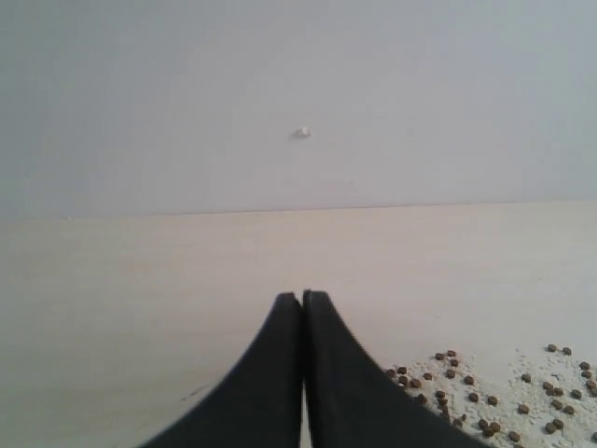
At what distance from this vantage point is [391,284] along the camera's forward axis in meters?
0.54

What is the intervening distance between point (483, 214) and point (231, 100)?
0.43 metres

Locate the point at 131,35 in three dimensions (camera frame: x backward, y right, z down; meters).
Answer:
(-0.567, -0.203, -0.206)

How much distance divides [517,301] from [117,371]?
0.42 meters

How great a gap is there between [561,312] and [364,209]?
0.32 m

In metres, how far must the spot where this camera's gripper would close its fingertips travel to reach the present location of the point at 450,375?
0.33

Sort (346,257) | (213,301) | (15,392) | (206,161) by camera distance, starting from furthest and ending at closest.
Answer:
(206,161), (346,257), (213,301), (15,392)

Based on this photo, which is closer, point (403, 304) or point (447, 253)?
point (403, 304)

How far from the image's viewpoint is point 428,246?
630mm

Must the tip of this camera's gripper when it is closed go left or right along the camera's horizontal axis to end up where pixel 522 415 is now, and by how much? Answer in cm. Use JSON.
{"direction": "right", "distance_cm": 17.6}

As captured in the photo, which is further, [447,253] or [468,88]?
[468,88]

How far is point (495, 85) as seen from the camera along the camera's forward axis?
0.69 metres

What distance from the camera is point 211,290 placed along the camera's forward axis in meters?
0.51

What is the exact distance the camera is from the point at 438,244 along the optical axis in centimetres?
63.7

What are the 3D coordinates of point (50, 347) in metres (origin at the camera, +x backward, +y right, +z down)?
(-0.422, -0.224, 0.131)

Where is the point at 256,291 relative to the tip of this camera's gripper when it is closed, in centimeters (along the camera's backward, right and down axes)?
(-39.4, -4.6, 6.7)

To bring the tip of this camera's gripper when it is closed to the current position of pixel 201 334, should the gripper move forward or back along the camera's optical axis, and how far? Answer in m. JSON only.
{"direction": "forward", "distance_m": 0.325}

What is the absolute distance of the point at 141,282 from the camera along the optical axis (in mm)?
523

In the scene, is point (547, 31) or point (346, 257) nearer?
point (346, 257)

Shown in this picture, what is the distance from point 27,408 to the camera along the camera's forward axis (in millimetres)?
359

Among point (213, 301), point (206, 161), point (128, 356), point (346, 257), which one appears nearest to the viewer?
point (128, 356)

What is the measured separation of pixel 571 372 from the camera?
0.41 m

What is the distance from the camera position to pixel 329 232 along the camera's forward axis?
0.66 m

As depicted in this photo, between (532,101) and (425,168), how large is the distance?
18.8 cm

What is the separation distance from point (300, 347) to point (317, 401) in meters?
0.02

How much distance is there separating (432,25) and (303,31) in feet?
0.59

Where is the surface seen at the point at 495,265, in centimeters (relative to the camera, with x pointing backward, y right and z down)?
(-58.8, 25.3, 7.9)
